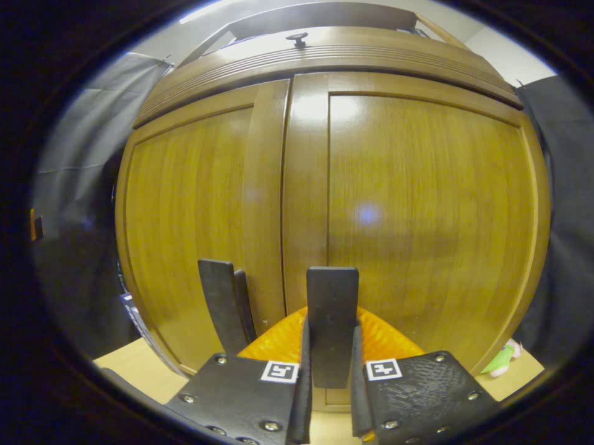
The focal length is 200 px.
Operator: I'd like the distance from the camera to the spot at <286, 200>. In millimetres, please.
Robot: 155 mm from the camera.
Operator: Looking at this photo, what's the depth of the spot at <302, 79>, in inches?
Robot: 5.7 in from the camera.
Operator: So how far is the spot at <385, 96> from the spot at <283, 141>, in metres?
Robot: I'd say 0.103 m.
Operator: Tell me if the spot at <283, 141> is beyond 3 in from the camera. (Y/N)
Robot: Y.
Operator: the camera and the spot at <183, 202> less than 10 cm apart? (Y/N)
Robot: N.
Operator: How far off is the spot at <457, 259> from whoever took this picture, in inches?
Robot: It's roughly 5.0 in from the lens.
